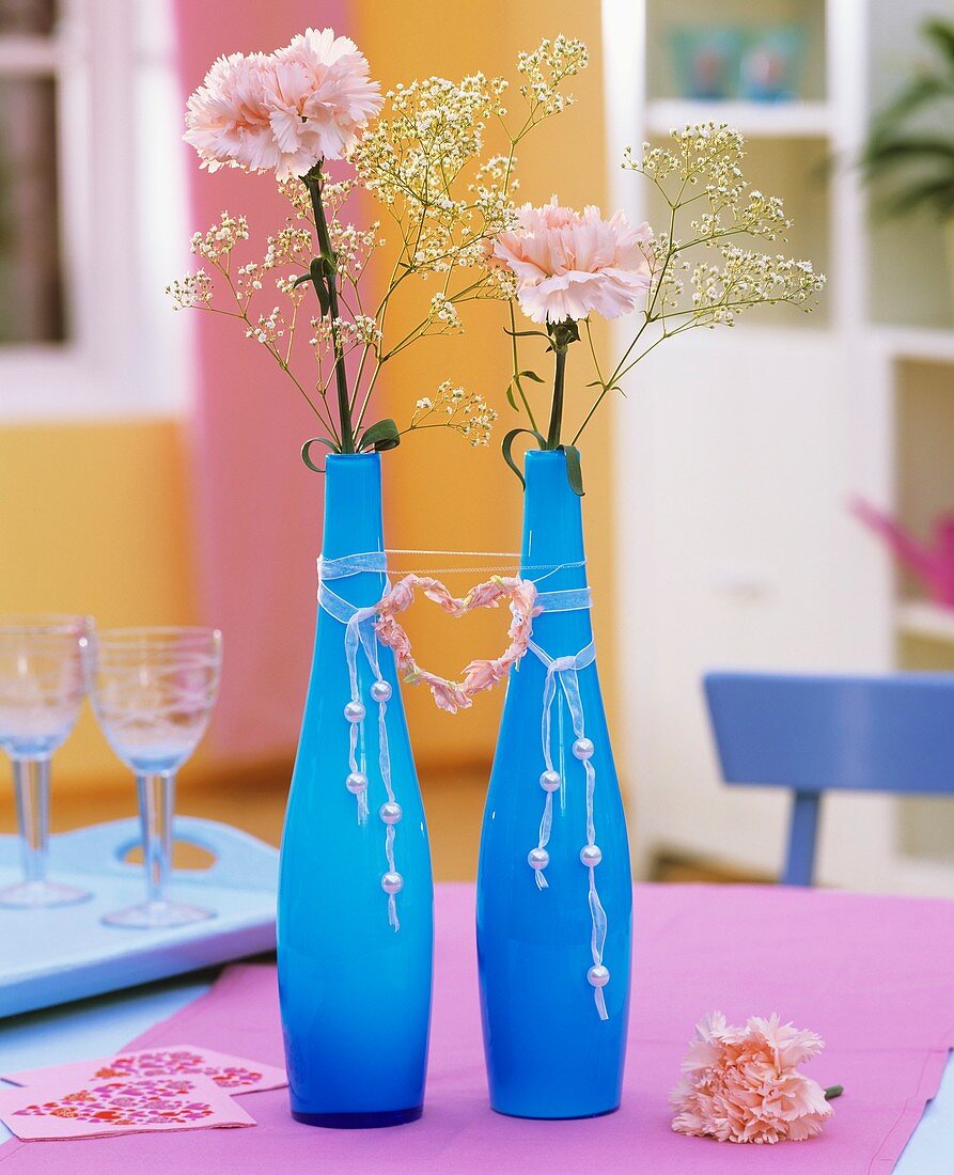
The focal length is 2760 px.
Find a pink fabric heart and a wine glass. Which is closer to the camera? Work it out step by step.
Pink fabric heart: pixel (458, 609), depth ≈ 115.0 cm
Wine glass: pixel (156, 738), depth ≈ 145.0 cm
Compare the depths: 115.0 < 145.0
Closer to the camera: pink fabric heart
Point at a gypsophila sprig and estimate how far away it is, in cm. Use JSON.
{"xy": [332, 251], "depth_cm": 113.9}
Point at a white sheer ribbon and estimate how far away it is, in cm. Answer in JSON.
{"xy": [581, 742], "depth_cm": 114.9}
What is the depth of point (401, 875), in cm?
115.0
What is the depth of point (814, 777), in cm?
197.6
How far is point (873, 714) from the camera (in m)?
1.961
